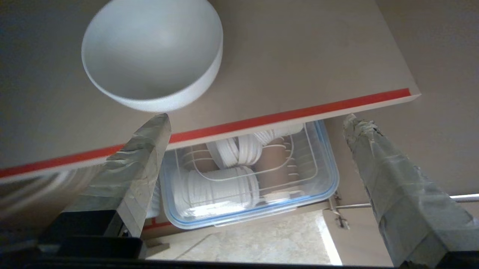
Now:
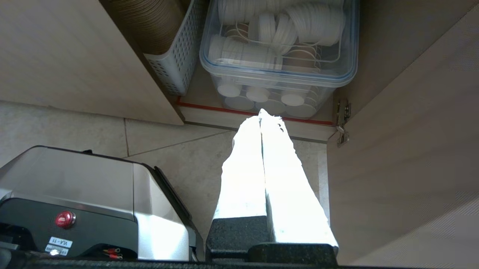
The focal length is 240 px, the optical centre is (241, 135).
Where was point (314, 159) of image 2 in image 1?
[314, 226]
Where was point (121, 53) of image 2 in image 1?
out of view
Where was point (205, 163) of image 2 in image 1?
out of view
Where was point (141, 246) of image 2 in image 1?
out of view
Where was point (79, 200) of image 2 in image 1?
out of view
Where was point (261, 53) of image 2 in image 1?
[233, 187]
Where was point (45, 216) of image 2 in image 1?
out of view
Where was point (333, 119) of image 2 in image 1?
hidden
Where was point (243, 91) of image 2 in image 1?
hidden
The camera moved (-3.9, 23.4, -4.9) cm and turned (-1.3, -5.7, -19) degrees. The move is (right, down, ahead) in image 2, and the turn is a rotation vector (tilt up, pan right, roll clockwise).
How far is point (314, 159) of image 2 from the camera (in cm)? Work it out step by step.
Same point in image 1: (314, 226)
Lens distortion: small
With the camera's turn undone = (314, 226) rotated by (1.3, 5.7, 19) degrees = (306, 246)
Shift in y = 246 - 159 = 87 px
Pixels from centre = 246 - 135 = 111 px
Depth = (focal length × move down - pixels from centre × move ahead) / shift = (240 × 23.4 - 111 × (-4.9)) / 87 = (5616 - (-543.9)) / 87 = 6159.9 / 87 = 70.8 cm
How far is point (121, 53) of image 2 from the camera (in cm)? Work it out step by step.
Same point in image 1: out of view, so can't triangulate
Estimated depth ≈ 36.3 cm
